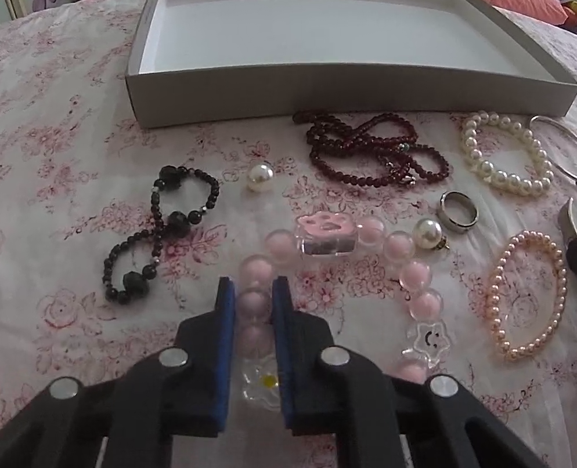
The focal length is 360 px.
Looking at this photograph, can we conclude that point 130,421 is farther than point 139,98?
No

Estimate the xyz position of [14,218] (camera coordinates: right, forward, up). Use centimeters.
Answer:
(-13.2, 13.6, 0.4)

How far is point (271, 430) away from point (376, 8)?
1.123 feet

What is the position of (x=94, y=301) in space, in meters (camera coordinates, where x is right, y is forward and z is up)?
(-0.074, 0.121, -0.028)

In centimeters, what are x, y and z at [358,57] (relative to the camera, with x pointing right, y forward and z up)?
(5.2, 22.7, 12.3)

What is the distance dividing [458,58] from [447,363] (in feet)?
0.80

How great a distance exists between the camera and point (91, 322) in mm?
117

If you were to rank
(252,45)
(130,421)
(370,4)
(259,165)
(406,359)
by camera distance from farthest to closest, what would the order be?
(370,4)
(252,45)
(259,165)
(406,359)
(130,421)

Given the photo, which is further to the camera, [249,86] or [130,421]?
[249,86]

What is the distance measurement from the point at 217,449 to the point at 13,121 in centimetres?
22.3

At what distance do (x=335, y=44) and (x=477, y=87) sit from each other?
108mm

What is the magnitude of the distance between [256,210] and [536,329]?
0.14 meters

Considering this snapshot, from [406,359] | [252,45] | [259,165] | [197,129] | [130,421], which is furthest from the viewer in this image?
[252,45]

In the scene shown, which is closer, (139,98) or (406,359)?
(406,359)

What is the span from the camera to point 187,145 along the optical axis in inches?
6.64

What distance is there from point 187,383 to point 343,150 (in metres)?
0.13

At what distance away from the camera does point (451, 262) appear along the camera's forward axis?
14.4 cm

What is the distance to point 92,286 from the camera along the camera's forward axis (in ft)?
0.41

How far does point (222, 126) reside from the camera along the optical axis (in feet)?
0.58

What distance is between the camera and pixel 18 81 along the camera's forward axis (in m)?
0.20

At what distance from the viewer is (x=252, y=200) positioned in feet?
0.51

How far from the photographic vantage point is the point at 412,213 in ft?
0.52

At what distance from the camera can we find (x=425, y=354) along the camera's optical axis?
0.12 m
